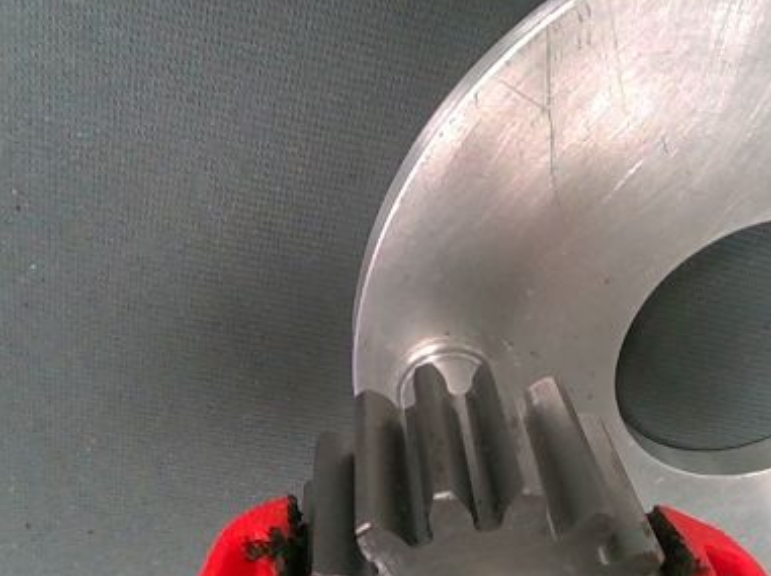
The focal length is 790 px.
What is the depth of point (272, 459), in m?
0.142
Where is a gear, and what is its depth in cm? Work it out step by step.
Position in the image: (486, 556)
Edges: (311, 553), (659, 558)
Span in pixels = √((659 − 311)² + (558 − 553)²) = 348 px
Actual span ≈ 3.6 cm
Depth = focal length × actual span ÷ span in pixels = 790 × 3.6 ÷ 348 = 8.2 cm
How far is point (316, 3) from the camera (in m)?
0.105
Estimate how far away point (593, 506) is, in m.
0.079
